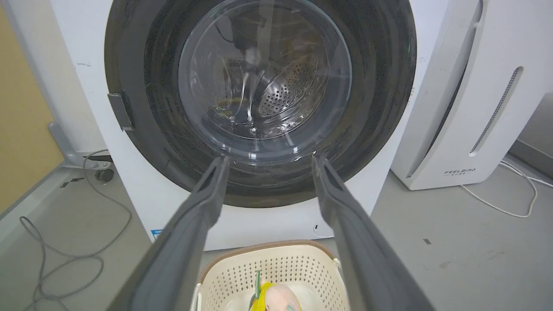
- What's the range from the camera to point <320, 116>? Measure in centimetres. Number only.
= 45
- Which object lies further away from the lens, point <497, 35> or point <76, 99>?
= point <76, 99>
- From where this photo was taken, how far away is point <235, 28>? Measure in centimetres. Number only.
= 34
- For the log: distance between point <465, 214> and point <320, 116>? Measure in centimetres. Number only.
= 75
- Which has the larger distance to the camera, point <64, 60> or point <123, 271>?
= point <64, 60>
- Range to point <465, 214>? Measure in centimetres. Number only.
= 74
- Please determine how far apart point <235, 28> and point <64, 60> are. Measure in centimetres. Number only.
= 82
